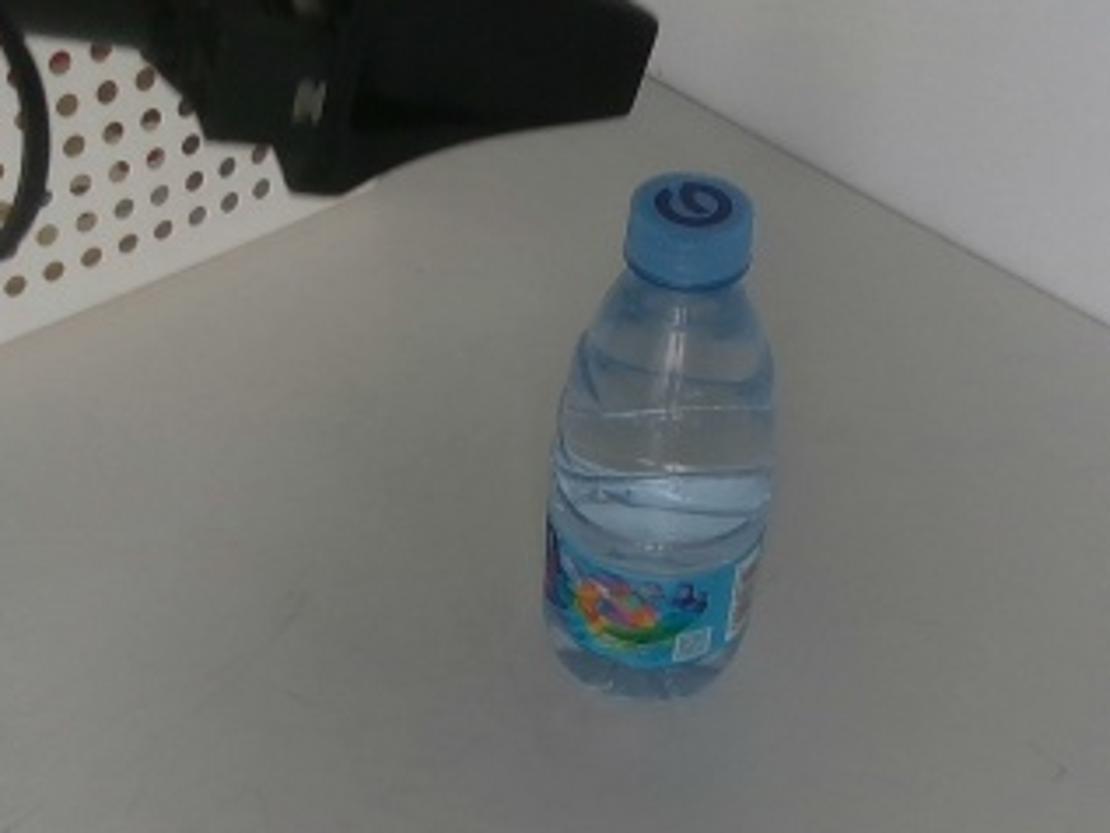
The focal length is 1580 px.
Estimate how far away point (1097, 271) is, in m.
0.647
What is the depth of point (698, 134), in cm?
75.1
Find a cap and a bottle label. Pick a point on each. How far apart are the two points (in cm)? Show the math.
Cap: at (688, 250), depth ~ 39.4 cm
Bottle label: at (656, 621), depth ~ 46.5 cm
Difference across the image ~ 9.5 cm
Depth difference = 46.5 - 39.4 = 7.1 cm
Distance = sqrt(difference across the image**2 + depth difference**2) = sqrt(9.5**2 + 7.1**2) = 11.9 cm
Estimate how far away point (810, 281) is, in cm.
67.1
